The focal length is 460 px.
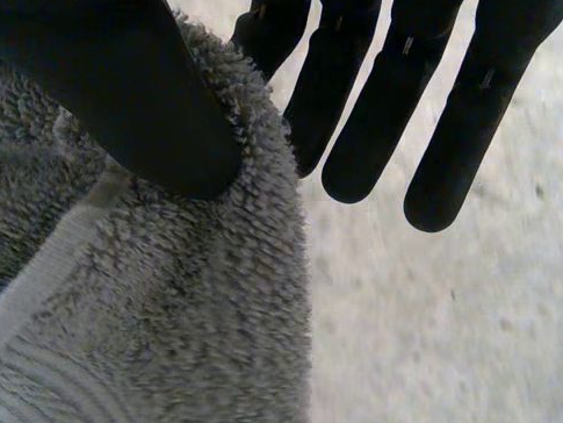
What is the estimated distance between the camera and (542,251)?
465 mm

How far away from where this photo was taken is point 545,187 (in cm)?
48.3

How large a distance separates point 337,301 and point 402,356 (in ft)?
0.287

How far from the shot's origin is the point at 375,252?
511 millimetres

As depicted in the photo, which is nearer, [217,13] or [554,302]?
[554,302]

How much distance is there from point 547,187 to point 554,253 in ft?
0.237

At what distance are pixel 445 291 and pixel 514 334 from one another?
0.078 meters

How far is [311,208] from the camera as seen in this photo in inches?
21.13

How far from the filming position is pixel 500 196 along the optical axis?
49.0 centimetres

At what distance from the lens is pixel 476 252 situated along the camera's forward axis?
1.576 feet

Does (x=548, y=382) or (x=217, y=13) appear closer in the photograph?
(x=548, y=382)

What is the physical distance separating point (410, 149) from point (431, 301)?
0.176m

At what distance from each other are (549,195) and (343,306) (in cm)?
25.0

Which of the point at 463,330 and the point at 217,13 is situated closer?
the point at 463,330

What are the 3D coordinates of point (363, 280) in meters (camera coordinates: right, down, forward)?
(0.091, 0.076, 0.503)

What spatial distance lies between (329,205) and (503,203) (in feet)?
0.621

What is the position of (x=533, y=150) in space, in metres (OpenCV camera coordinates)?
(0.277, -0.067, 0.496)

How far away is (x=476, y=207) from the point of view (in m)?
0.495

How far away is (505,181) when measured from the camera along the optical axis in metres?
0.494

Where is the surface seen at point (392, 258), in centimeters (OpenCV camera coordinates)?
(12.4, 5.2, 50.5)

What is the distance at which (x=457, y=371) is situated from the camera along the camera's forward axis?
1.487 ft
